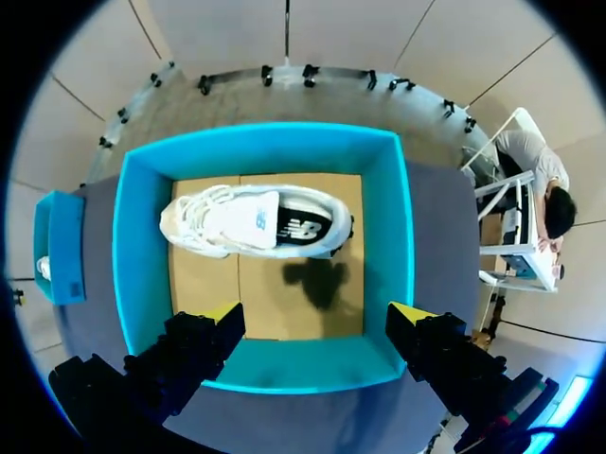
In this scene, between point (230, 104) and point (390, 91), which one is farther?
point (390, 91)

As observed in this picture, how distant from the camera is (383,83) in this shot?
1290 mm

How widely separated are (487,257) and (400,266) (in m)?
0.96

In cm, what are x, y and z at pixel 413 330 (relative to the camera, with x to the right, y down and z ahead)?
(4.6, 4.6, 7.8)

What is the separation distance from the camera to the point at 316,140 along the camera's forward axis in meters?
0.22

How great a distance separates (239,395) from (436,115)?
2.14 metres

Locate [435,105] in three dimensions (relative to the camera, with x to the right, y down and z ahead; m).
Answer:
(1.118, -1.199, 1.342)

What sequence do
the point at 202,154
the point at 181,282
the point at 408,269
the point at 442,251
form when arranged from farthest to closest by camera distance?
the point at 442,251, the point at 181,282, the point at 202,154, the point at 408,269

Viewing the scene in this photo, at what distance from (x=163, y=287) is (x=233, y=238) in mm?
196

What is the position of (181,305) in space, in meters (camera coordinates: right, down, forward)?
(-0.246, 0.134, 0.285)

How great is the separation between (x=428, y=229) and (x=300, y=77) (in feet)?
4.98

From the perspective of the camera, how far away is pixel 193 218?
221 mm

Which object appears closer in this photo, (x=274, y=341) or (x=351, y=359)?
(x=351, y=359)

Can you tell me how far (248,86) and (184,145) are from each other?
1.43m

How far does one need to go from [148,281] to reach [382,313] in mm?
360

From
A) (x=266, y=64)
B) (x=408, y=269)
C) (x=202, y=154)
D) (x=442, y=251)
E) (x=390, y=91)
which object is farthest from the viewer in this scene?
(x=390, y=91)

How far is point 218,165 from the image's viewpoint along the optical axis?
266 mm

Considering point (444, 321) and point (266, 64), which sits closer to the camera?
point (444, 321)

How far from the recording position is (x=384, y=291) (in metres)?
0.25

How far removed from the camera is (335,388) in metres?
0.17

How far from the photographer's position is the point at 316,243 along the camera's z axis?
0.750 feet

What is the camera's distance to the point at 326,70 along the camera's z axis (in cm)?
123.8

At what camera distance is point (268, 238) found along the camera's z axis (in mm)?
211
